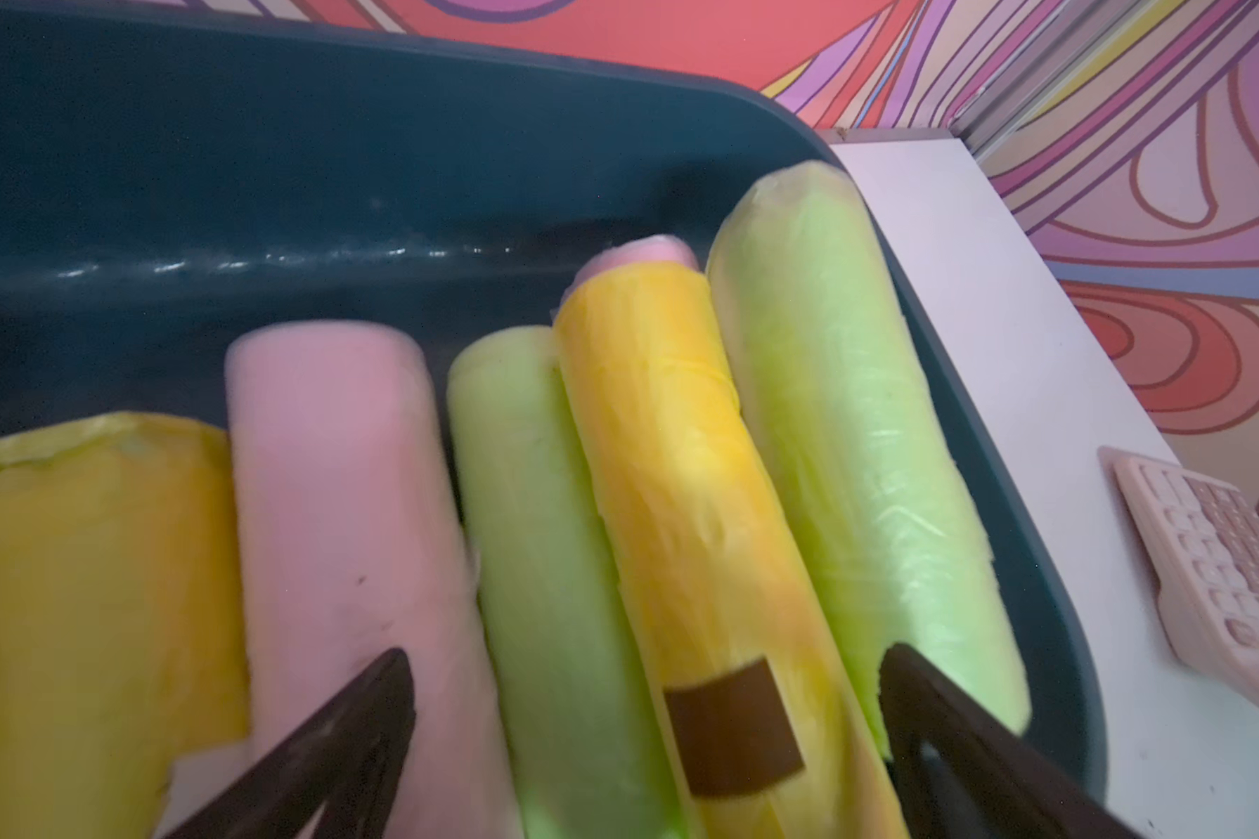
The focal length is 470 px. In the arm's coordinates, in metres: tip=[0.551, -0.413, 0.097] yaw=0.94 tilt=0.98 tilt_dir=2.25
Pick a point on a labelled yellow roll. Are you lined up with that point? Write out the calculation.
Labelled yellow roll: pixel (777, 764)
Where the gripper would land if it went straight down: (615, 675)
Gap right in the image ~ 0.022 m
Gap up in the image ~ -0.013 m
Image right, in the arm's axes = (cos(yaw), sin(yaw)) = (cos(0.94), sin(0.94)) = (0.590, 0.808)
Image up, in the arm's axes = (-sin(yaw), cos(yaw)) = (-0.808, 0.590)
Move = gap right * image right + gap up * image up = 0.022 * (0.590, 0.808) + (-0.013) * (-0.808, 0.590) = (0.023, 0.010) m
New position = tip + move = (0.551, -0.413) + (0.023, 0.010) = (0.574, -0.403) m
Length of the move = sqrt(0.023**2 + 0.010**2) = 0.025 m
Lined up (within 0.02 m)? 0.025 >= 0.02, so no
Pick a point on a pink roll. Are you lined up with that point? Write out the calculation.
Pink roll: pixel (355, 568)
Where the gripper would land if it went straight down: (615, 675)
Gap right in the image ~ -0.059 m
Gap up in the image ~ 0.019 m
Image right, in the arm's axes = (cos(yaw), sin(yaw)) = (cos(0.94), sin(0.94)) = (0.590, 0.808)
Image up, in the arm's axes = (-sin(yaw), cos(yaw)) = (-0.808, 0.590)
Move = gap right * image right + gap up * image up = -0.059 * (0.590, 0.808) + 0.019 * (-0.808, 0.590) = (-0.050, -0.036) m
New position = tip + move = (0.551, -0.413) + (-0.050, -0.036) = (0.501, -0.449) m
Length of the move = sqrt((-0.050)**2 + (-0.036)**2) = 0.062 m
Lined up (within 0.02 m)? 0.062 >= 0.02, so no
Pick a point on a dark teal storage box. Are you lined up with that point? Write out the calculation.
Dark teal storage box: pixel (219, 176)
Where the gripper would land if it went straight down: (615, 675)
Gap right in the image ~ -0.120 m
Gap up in the image ~ 0.124 m
Image right, in the arm's axes = (cos(yaw), sin(yaw)) = (cos(0.94), sin(0.94)) = (0.590, 0.808)
Image up, in the arm's axes = (-sin(yaw), cos(yaw)) = (-0.808, 0.590)
Move = gap right * image right + gap up * image up = -0.120 * (0.590, 0.808) + 0.124 * (-0.808, 0.590) = (-0.171, -0.024) m
New position = tip + move = (0.551, -0.413) + (-0.171, -0.024) = (0.380, -0.437) m
Length of the move = sqrt((-0.171)**2 + (-0.024)**2) = 0.173 m
Lined up (within 0.02 m)? 0.173 >= 0.02, so no
